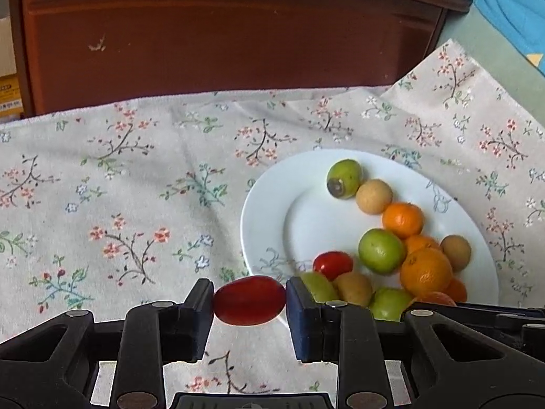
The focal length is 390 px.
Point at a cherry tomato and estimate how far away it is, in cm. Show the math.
Location: (249, 300)
Edge pixels: (249, 276), (249, 326)
Span in the image = 326 - 276 = 50 px
True span ~ 1.9 cm
Distance from the camera = focal length * true span / span in the image = 390 * 1.9 / 50 = 14.8 cm
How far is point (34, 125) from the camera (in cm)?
30.5
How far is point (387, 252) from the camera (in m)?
0.248
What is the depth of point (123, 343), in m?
0.083
